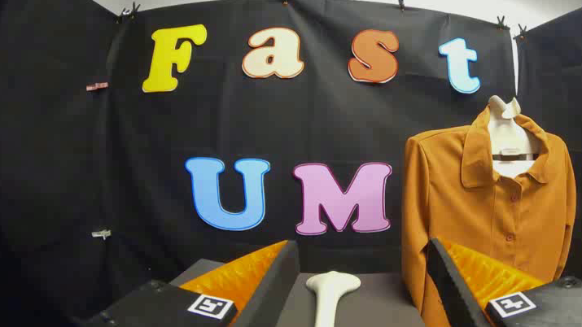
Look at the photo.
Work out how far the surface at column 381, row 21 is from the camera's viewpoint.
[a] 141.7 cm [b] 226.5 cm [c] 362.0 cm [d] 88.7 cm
d
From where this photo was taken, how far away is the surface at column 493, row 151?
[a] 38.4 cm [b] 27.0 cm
a
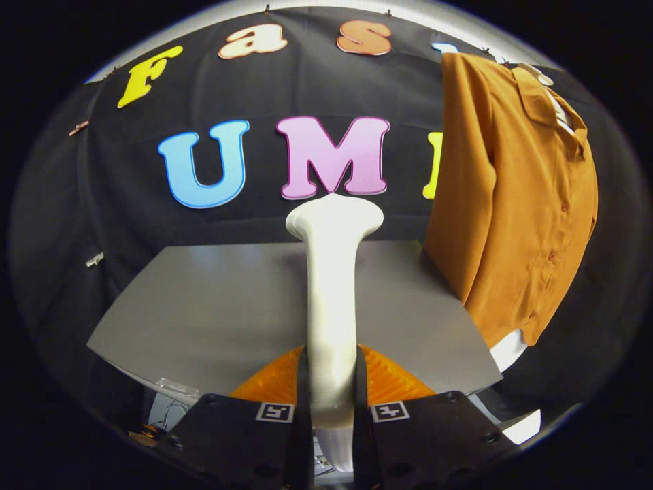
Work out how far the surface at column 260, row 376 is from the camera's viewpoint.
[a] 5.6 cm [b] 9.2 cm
b
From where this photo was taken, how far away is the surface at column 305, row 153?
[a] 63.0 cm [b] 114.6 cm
a
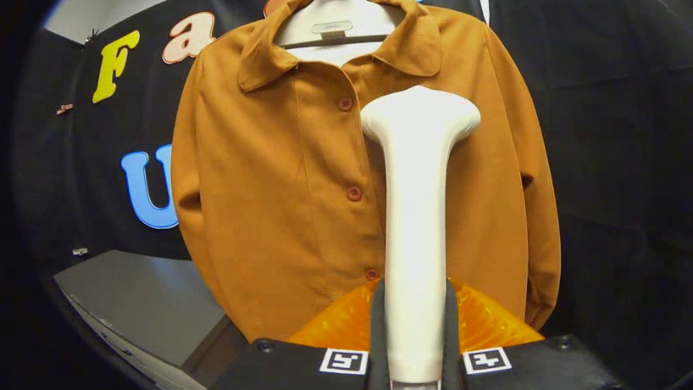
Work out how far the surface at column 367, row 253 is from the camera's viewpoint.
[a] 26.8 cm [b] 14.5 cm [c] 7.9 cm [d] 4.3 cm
a
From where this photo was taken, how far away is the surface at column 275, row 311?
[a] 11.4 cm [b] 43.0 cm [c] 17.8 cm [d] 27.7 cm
d
